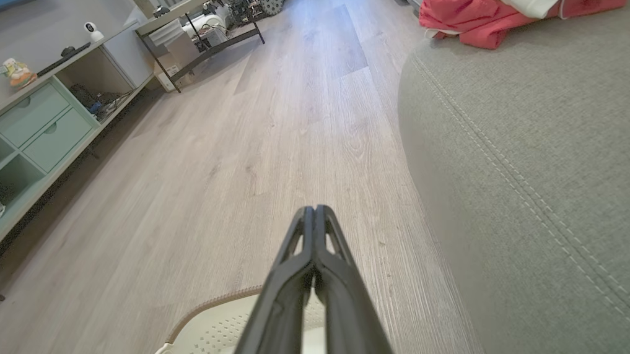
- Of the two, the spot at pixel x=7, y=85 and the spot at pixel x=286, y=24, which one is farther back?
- The spot at pixel x=286, y=24.
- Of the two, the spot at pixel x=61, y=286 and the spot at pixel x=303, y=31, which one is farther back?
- The spot at pixel x=303, y=31.
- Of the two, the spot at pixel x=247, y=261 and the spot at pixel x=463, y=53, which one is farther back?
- The spot at pixel x=247, y=261.
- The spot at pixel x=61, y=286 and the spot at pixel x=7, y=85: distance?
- About 1.36 metres.
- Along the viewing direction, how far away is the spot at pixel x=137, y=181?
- About 1.39 metres.
